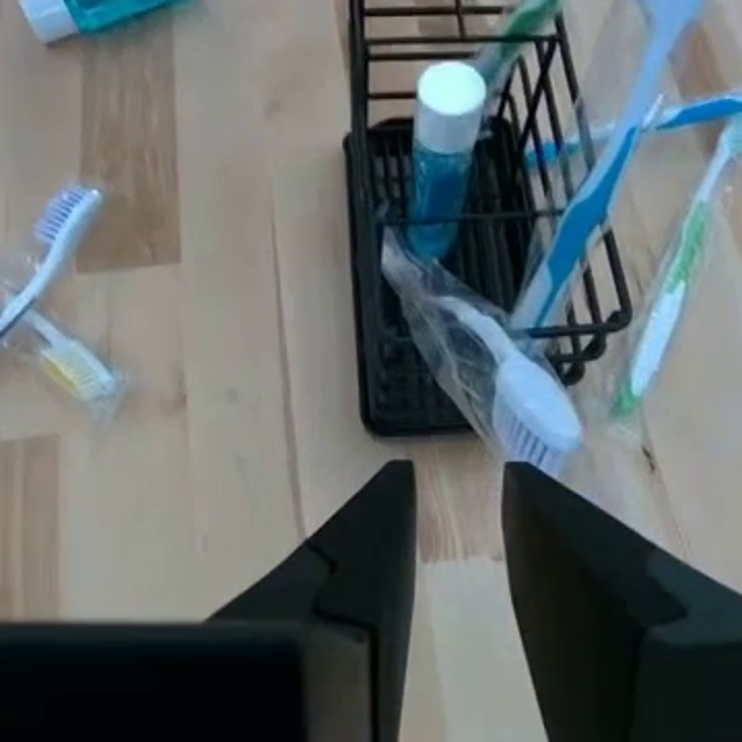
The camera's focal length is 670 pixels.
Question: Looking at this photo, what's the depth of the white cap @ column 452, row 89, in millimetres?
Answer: 219 millimetres.

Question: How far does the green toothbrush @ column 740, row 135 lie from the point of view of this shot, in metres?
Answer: 0.334 metres.

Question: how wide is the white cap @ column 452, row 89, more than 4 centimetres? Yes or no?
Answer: No.

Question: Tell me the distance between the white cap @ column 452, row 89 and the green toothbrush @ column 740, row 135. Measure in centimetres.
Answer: 19.5 centimetres.

